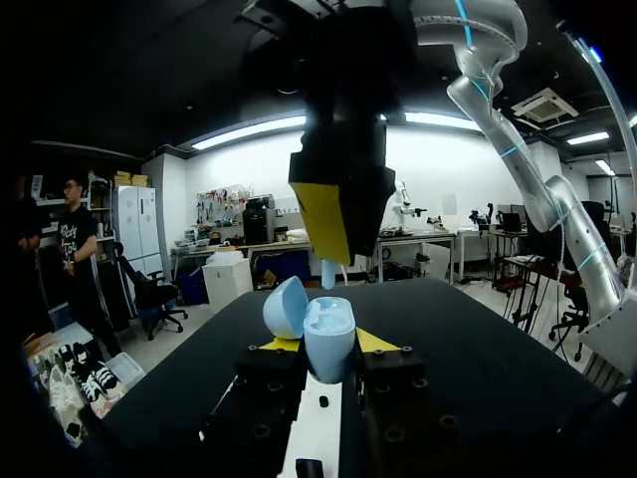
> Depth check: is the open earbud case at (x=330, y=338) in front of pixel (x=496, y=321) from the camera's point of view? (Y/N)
Y.
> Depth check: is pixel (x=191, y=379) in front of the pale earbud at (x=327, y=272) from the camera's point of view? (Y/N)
N.
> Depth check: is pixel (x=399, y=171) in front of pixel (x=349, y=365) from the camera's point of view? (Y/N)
N.
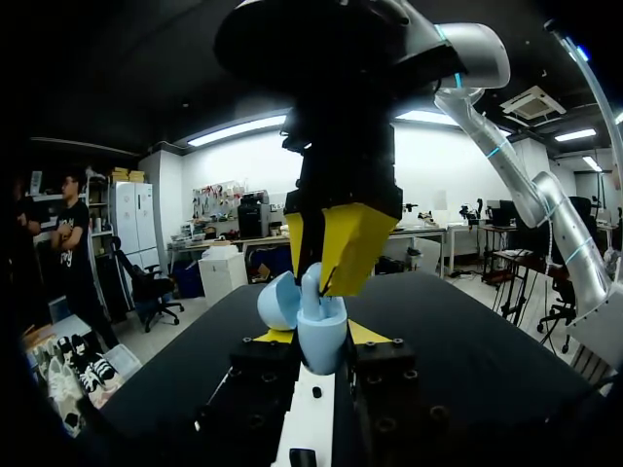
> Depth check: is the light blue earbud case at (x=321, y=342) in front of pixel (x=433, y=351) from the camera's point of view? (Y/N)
Y.
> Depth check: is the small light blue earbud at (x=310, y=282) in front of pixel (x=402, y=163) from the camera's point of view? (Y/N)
Y.
